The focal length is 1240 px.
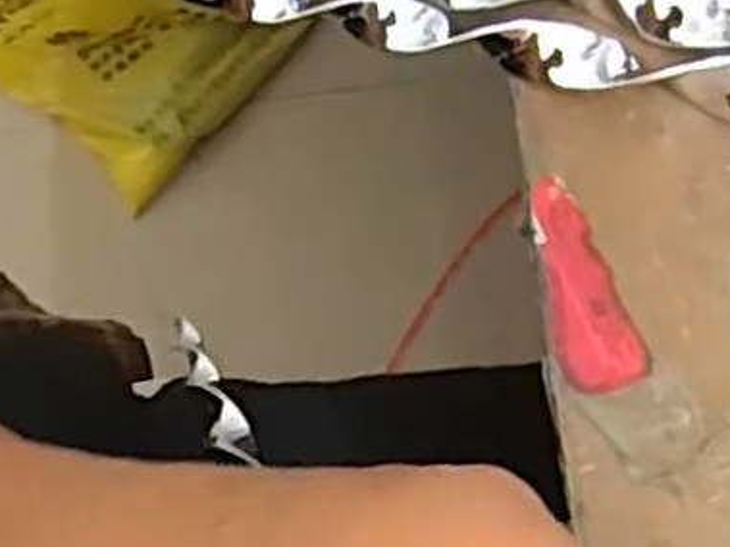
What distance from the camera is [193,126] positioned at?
1.053m

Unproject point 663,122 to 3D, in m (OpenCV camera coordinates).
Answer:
(0.069, -0.035, 0.284)

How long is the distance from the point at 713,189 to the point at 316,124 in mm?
867

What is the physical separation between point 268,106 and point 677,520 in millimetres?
903

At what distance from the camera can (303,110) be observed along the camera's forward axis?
1.126 m

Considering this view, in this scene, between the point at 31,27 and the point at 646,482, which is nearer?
the point at 646,482

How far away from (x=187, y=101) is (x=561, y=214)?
805mm

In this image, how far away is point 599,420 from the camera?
26.5cm

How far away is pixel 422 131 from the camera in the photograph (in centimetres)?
111.9

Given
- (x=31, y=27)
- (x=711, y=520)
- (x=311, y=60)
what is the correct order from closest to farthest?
1. (x=711, y=520)
2. (x=31, y=27)
3. (x=311, y=60)

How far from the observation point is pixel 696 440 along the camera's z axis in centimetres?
26.2

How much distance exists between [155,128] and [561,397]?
825 mm

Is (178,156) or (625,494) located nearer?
(625,494)

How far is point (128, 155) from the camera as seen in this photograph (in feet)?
3.453

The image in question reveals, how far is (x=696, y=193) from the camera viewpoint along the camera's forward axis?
278mm

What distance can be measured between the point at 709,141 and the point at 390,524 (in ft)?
0.467

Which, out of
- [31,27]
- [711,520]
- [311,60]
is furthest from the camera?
[311,60]

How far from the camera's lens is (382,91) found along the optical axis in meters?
1.120

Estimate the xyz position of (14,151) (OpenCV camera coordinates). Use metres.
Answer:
(-0.300, -0.106, 1.080)

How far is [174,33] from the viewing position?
106.7 cm

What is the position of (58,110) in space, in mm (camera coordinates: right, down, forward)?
(-262, -141, 1077)

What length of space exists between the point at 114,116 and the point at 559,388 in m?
0.846

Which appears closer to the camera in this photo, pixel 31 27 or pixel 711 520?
pixel 711 520
